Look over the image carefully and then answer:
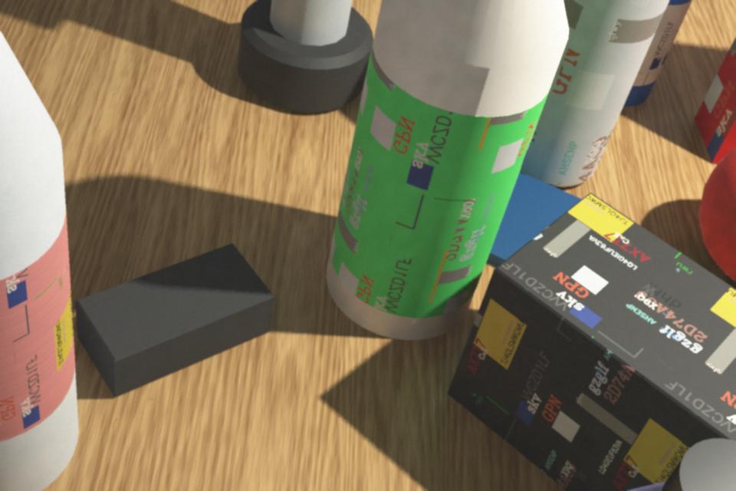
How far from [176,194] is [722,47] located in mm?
377

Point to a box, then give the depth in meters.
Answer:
(172, 317), 0.394 meters

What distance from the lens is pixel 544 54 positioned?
34.3 cm

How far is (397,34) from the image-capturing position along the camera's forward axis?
1.133 feet

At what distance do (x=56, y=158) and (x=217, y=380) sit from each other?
0.15 m

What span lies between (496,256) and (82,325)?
0.19m

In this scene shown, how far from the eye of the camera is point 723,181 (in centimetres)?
47.0

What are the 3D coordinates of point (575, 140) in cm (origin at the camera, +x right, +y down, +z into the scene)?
(10.2, -5.1, 49.9)

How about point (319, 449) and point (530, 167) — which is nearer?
point (319, 449)

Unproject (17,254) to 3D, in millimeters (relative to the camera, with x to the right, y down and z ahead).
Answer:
(-95, 2, 275)

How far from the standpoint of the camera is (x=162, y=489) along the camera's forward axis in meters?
0.37

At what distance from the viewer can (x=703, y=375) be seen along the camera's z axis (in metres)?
0.35

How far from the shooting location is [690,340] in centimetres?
35.7

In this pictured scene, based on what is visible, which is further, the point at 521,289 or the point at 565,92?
the point at 565,92

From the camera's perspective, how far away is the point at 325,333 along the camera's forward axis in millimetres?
433

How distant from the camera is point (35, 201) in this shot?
27.0cm

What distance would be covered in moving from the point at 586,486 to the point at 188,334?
163 millimetres

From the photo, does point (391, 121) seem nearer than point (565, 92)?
Yes
